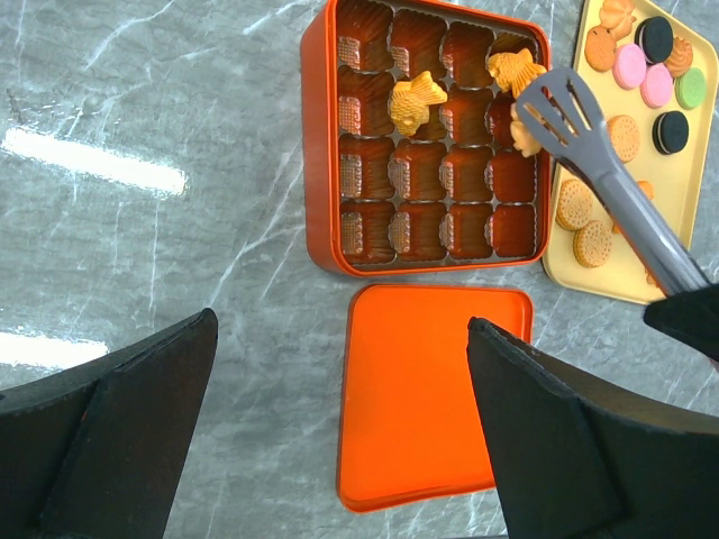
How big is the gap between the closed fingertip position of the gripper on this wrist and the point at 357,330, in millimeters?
200

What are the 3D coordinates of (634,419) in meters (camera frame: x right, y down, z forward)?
(0.042, 0.022, 0.065)

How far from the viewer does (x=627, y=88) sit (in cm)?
45.1

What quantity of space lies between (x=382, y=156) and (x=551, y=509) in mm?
269

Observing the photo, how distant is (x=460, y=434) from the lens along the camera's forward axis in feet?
1.298

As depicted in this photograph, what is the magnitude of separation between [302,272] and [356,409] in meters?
0.119

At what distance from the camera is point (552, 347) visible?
1.441 ft

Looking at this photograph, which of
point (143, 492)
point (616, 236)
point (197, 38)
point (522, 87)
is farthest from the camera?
point (616, 236)

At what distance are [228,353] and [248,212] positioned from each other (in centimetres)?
10.0

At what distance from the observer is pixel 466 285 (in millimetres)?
390

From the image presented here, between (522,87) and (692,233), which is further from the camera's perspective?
(692,233)

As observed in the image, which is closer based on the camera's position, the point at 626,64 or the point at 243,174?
the point at 243,174

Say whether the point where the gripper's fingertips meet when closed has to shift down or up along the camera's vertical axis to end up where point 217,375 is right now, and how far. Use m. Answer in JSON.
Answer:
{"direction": "down", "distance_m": 0.055}

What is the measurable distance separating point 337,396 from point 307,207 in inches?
5.88

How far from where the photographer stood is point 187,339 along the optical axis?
0.125 meters

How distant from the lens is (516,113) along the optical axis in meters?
0.308

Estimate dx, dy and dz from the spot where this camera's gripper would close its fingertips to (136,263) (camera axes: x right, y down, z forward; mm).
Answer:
(-137, -24, 133)

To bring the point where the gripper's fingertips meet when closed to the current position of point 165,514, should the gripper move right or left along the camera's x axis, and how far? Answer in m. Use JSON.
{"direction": "left", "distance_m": 0.044}

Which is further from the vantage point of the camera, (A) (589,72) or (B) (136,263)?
(A) (589,72)

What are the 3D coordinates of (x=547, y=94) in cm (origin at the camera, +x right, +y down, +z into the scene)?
(13.0, -12.2, 29.9)

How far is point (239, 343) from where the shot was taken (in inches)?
12.31

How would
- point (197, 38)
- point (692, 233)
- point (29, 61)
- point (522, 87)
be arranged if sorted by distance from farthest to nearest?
point (692, 233), point (522, 87), point (197, 38), point (29, 61)

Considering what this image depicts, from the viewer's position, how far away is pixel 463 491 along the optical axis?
0.394 m

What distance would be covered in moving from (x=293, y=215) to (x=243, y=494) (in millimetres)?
209

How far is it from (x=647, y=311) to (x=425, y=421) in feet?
0.652

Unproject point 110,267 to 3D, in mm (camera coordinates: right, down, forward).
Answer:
(-156, -3, 276)

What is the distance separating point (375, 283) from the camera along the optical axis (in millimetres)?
353
